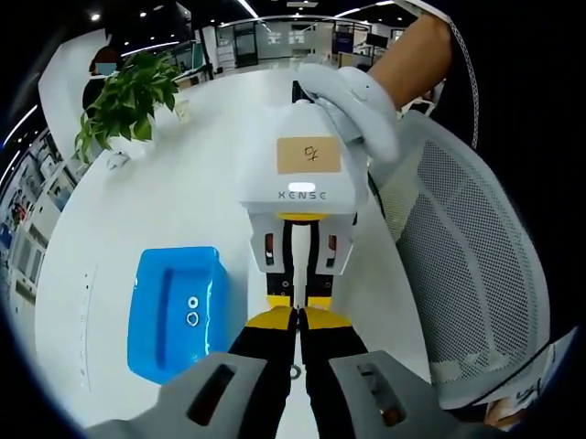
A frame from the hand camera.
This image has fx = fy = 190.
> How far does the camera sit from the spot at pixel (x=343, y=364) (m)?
0.050 meters or so.
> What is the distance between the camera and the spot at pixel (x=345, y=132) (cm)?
The spot at pixel (x=345, y=132) sits about 8.2 centimeters away.
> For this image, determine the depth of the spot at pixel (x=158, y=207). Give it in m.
The camera is 0.318 meters from the spot at pixel (x=158, y=207).
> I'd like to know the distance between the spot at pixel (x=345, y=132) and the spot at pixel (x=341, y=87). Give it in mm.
Somewhere around 22 millimeters.
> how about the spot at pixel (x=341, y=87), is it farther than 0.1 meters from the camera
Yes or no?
No.
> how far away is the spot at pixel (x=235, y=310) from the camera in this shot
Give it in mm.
About 209 millimeters from the camera.
